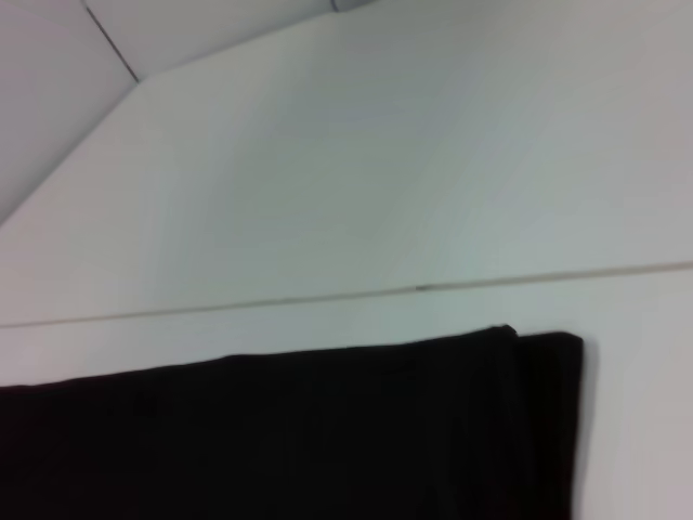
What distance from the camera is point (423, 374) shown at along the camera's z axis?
1.217ft

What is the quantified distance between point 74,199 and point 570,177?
67.0 cm

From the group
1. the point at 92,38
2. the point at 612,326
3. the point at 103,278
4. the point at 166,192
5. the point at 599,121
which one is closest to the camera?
the point at 612,326

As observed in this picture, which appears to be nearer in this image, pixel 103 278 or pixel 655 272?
pixel 655 272

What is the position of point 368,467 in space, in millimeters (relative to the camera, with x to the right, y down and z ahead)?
(8, 107, 345)

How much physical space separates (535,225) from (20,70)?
873 mm

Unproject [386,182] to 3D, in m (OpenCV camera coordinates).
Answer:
(0.028, -0.068, 0.559)

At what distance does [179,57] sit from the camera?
3.660 feet

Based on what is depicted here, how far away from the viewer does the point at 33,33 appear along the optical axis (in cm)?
100.9

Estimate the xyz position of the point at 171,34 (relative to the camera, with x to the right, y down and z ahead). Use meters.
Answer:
(-0.297, -0.374, 1.084)

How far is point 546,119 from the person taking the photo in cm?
52.2

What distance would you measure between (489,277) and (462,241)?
0.047 m

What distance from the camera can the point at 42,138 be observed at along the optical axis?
3.356 feet

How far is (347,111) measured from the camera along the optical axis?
701 mm

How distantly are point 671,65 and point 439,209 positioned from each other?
0.680ft

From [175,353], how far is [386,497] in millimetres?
244

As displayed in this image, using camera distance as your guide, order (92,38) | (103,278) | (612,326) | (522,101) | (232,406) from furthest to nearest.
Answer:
(92,38) > (103,278) > (522,101) > (232,406) > (612,326)

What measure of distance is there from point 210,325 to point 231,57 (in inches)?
25.27

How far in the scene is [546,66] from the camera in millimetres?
585

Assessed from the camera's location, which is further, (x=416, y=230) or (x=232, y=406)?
(x=416, y=230)

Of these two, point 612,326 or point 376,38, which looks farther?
point 376,38

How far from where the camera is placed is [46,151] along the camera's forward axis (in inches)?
40.41

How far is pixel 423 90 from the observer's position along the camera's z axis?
2.159 feet
